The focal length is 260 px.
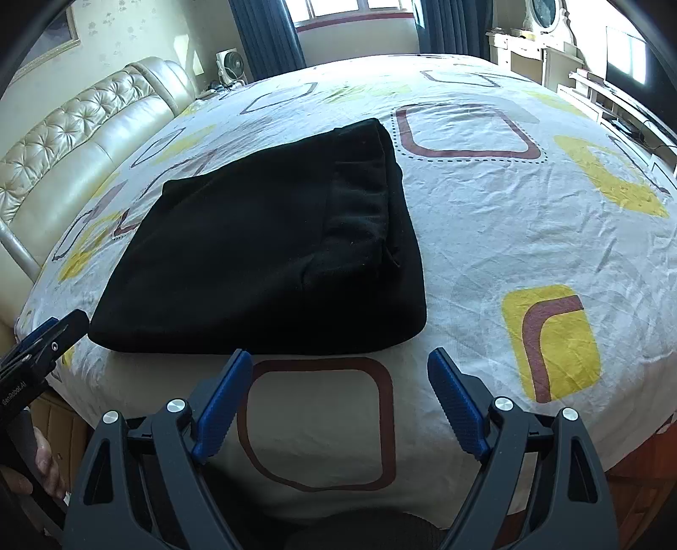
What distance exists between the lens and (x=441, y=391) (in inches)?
3.75

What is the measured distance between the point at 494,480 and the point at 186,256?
0.739 ft

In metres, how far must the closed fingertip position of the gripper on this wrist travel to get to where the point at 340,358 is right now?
0.032

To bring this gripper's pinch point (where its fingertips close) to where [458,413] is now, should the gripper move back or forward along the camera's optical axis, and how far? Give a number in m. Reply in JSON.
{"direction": "back", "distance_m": 0.051}

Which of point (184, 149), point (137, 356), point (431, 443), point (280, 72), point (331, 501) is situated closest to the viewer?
point (431, 443)

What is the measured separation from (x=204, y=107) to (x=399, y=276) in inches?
62.72

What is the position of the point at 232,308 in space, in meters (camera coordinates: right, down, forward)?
(-0.060, 0.014, 0.136)

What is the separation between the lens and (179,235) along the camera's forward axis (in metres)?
0.202

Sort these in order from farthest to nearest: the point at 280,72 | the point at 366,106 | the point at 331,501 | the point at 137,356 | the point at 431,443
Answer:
the point at 280,72
the point at 366,106
the point at 137,356
the point at 331,501
the point at 431,443

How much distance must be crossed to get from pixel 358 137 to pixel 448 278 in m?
0.129

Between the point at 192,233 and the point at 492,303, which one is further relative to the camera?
the point at 192,233

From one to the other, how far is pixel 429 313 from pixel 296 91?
2.707 feet

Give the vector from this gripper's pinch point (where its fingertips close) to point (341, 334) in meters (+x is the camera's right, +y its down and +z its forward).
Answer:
(-0.001, -0.009, 0.012)

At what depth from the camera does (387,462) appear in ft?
0.402

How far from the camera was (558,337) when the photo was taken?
0.129 m

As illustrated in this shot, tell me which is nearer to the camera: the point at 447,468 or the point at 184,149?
the point at 447,468

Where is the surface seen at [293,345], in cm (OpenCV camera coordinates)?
(-2.7, 3.6, 14.5)

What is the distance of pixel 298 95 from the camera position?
60.3 centimetres

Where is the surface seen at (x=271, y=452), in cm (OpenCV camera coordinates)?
(-4.4, 10.9, 13.8)

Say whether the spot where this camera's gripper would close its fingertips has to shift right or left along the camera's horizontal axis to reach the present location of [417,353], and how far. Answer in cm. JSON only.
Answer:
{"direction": "right", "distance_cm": 4.6}

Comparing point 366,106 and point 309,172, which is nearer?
point 309,172

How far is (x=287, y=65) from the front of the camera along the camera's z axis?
82.79 inches

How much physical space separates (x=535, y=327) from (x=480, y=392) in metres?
0.104

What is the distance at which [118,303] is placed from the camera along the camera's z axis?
0.173 m

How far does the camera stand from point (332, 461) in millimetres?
130

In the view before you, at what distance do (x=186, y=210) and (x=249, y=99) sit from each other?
86.9cm

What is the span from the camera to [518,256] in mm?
175
